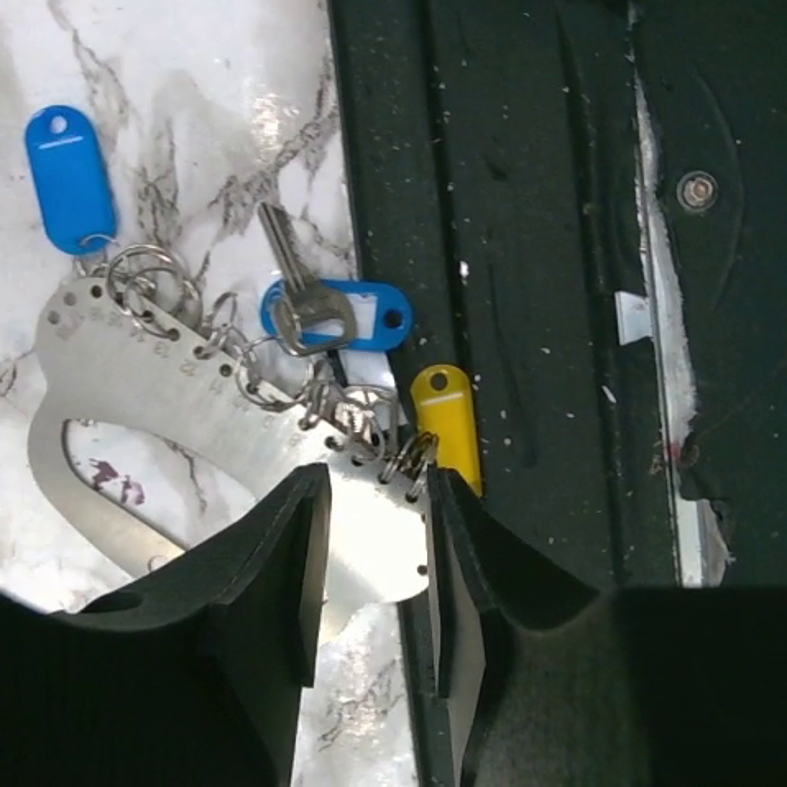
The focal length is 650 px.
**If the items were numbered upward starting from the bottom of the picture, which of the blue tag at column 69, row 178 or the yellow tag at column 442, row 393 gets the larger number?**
the blue tag

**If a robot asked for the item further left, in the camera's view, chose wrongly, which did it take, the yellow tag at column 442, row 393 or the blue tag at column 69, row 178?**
the yellow tag

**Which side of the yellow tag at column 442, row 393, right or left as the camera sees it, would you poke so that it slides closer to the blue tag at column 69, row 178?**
right

